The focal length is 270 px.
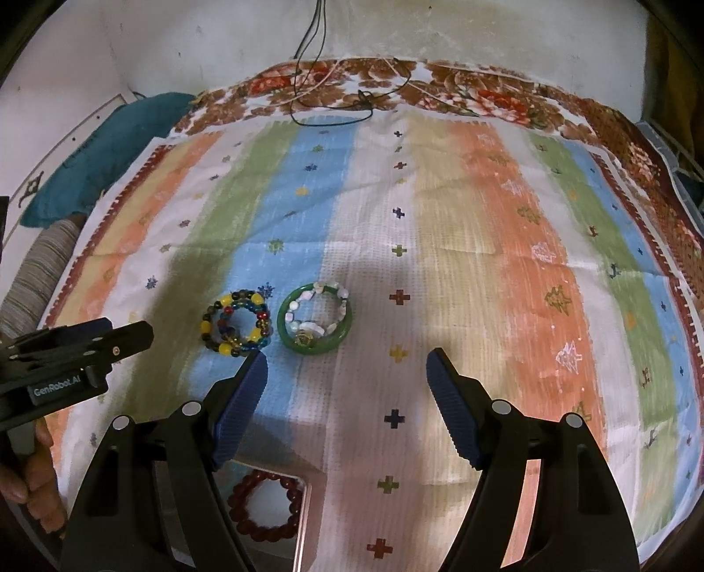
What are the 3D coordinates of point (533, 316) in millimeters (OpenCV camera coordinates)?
(188, 30, 234)

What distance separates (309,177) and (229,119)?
44.3 centimetres

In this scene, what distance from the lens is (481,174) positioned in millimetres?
367

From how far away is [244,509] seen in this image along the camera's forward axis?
0.16m

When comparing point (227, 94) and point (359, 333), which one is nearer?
point (359, 333)

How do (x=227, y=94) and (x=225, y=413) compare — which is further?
(x=227, y=94)

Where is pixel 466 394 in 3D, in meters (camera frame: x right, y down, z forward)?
(0.039, 0.036, 0.082)

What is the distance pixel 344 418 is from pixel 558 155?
63.5cm

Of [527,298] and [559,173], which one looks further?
[559,173]

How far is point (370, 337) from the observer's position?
0.24 metres

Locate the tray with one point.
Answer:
(304, 519)

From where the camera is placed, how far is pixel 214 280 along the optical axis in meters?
0.29

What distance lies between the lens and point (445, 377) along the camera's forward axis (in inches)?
3.74

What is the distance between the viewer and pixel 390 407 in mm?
204

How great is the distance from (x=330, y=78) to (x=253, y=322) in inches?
29.34

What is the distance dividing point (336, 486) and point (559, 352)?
244 mm

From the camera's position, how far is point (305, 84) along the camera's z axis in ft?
2.05

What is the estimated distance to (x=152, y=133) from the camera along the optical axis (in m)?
0.56
